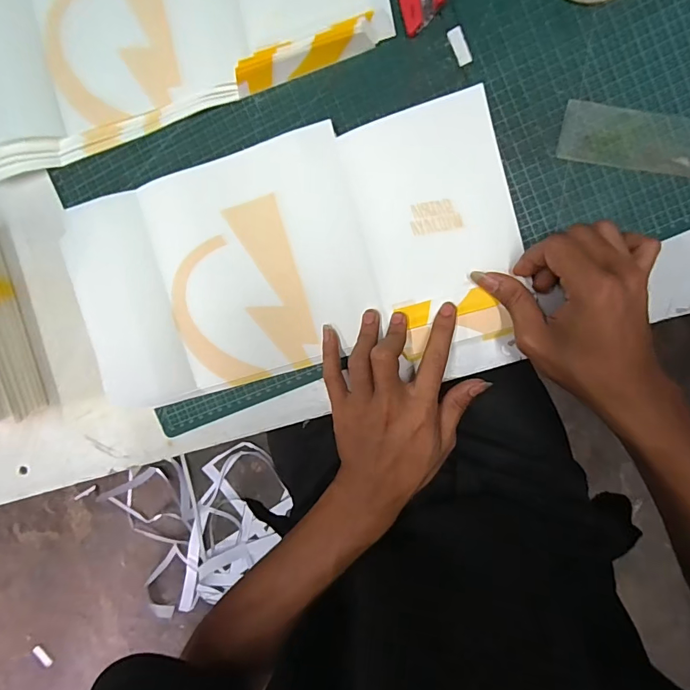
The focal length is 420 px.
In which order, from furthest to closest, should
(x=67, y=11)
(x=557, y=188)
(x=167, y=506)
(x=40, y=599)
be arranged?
(x=40, y=599) → (x=167, y=506) → (x=67, y=11) → (x=557, y=188)

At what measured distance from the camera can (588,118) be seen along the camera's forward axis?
31.1 cm

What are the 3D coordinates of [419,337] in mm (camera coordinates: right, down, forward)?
(60, -6, 340)

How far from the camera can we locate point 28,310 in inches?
16.12

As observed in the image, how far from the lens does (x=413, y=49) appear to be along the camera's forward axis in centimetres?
32.6

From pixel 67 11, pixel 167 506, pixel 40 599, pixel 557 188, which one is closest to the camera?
pixel 557 188

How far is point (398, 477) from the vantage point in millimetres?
328

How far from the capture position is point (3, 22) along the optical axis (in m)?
0.365

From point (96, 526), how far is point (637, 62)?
1520 mm

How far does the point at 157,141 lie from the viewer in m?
0.367

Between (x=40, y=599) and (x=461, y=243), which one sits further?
(x=40, y=599)

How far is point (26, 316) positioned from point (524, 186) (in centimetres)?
46.0

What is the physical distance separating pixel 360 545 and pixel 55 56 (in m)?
0.479

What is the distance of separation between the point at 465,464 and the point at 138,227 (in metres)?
0.366

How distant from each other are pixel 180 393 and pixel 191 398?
1.1cm

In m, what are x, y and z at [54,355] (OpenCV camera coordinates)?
(-0.280, 0.011, 0.408)

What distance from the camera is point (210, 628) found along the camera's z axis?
0.380m

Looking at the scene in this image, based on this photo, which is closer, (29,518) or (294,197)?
(294,197)

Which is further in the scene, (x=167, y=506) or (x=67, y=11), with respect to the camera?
(x=167, y=506)

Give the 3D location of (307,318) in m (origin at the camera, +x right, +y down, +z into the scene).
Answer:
(-0.031, -0.023, 0.355)

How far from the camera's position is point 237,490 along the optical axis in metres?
1.136

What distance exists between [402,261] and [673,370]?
99.9cm

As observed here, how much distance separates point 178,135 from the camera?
0.362 meters
